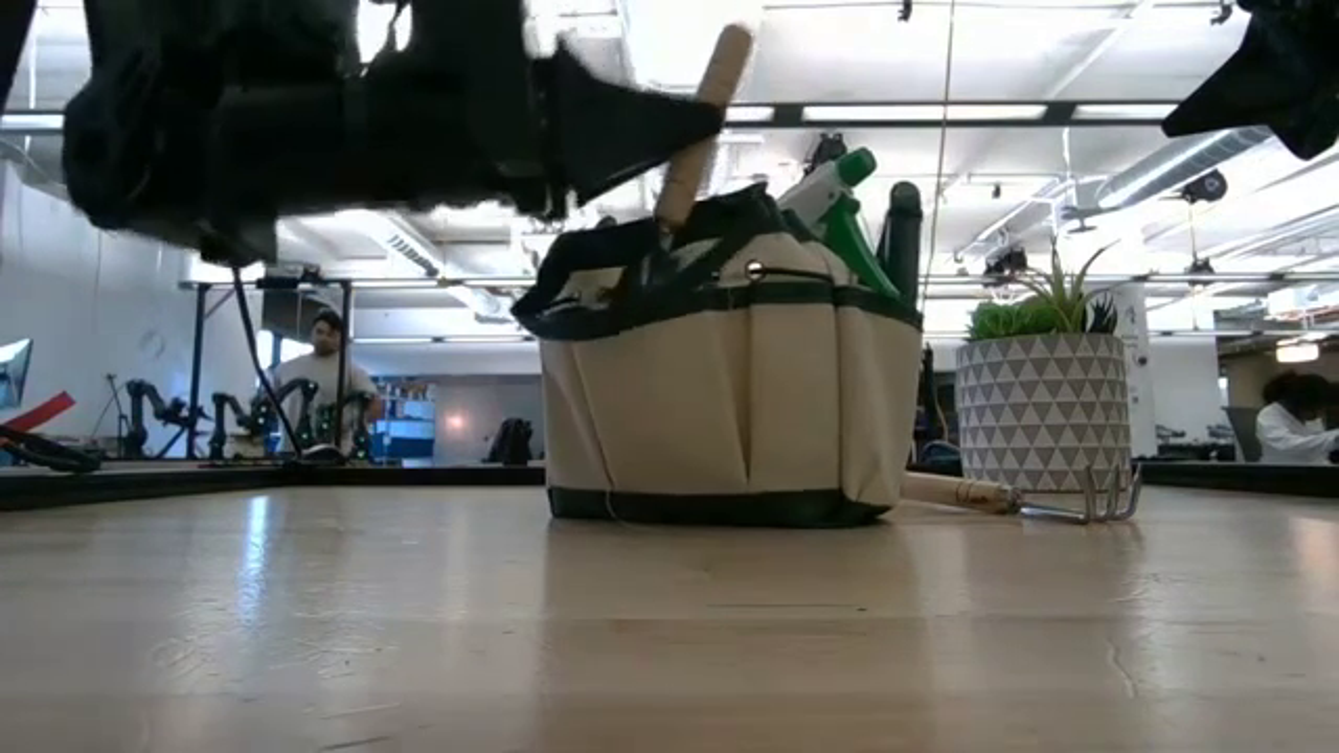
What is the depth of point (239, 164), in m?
0.27
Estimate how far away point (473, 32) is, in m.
0.21
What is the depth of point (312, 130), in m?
0.27
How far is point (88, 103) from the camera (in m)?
0.28
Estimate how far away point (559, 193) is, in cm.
39.4
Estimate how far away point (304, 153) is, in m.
0.27
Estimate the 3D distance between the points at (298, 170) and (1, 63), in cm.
26.1
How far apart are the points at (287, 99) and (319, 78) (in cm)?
1.6
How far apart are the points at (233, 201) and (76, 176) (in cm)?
6.8
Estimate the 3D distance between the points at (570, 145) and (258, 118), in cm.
12.3
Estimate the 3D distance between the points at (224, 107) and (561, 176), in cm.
13.6
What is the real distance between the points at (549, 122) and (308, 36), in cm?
11.8
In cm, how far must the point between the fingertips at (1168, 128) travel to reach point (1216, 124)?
2.7
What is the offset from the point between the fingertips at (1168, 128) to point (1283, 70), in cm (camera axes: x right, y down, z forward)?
3.5, -1.8, -5.2
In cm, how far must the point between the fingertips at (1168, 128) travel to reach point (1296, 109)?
6.9
